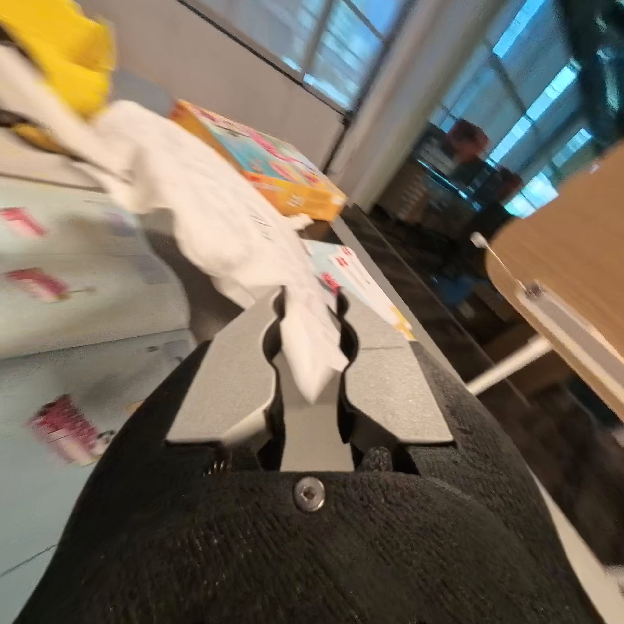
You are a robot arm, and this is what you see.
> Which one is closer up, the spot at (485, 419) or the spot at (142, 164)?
spot at (485, 419)
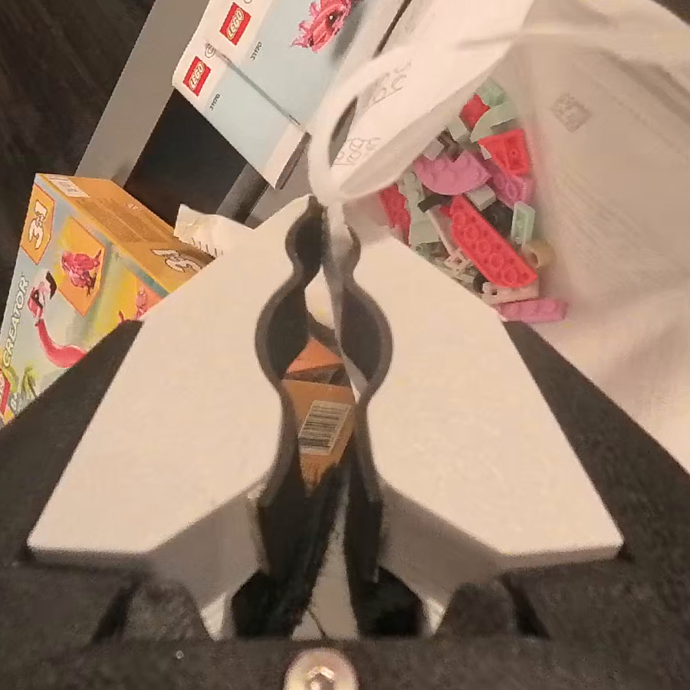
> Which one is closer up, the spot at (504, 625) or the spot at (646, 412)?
spot at (504, 625)
